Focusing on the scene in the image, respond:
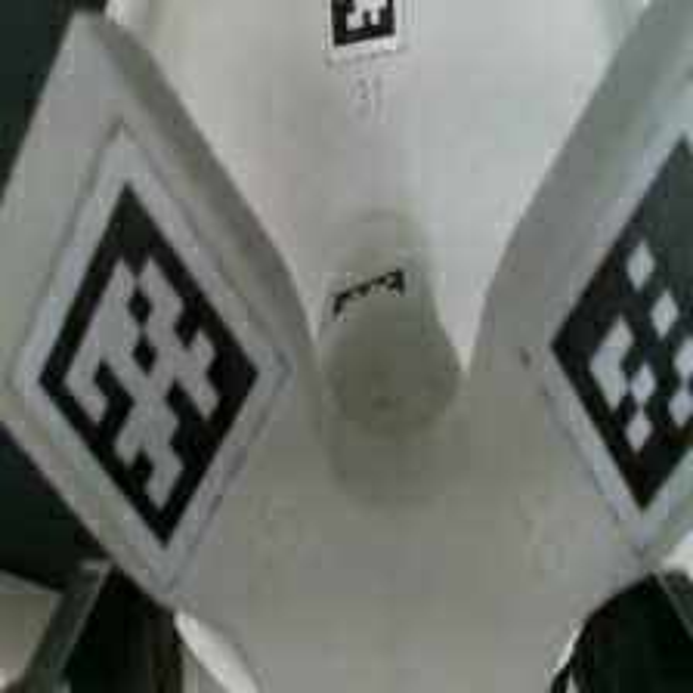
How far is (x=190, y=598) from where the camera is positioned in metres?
0.060

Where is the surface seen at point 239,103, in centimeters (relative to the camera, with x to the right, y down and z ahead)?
(-3.7, -4.5, 16.3)

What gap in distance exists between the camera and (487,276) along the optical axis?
0.570 feet

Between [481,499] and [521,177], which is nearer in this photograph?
[481,499]

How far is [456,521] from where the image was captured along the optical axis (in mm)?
64

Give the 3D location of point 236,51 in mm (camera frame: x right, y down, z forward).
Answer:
(-37, -53, 160)

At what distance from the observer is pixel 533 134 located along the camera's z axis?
16.4 centimetres

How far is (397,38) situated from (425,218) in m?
0.035

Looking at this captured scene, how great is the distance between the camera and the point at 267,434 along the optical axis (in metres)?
0.063

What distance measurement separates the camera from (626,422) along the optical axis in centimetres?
6.1

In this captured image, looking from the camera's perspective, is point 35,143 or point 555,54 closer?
point 35,143

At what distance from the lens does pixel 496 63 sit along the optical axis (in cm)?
16.0

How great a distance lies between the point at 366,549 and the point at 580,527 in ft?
0.091

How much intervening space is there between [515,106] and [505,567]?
0.119m

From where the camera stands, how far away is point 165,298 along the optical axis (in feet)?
0.195

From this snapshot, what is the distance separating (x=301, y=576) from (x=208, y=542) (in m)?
0.013

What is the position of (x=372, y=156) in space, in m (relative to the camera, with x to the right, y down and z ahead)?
(0.007, -0.035, 0.166)

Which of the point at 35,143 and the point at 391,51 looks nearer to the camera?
the point at 35,143

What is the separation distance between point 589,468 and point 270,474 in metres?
0.041

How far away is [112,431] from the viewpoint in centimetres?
6.3

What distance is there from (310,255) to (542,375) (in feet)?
0.404
